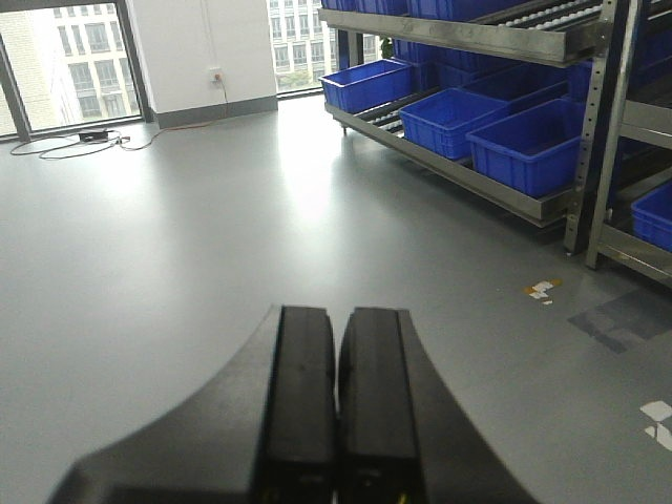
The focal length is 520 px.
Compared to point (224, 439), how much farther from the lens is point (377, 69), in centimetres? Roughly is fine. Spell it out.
three hundred eleven centimetres
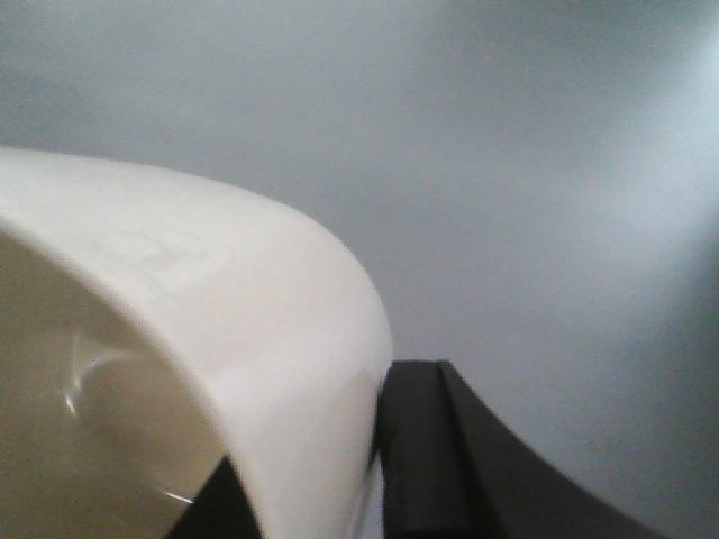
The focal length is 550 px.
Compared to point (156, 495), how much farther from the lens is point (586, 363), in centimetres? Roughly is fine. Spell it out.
one hundred one centimetres
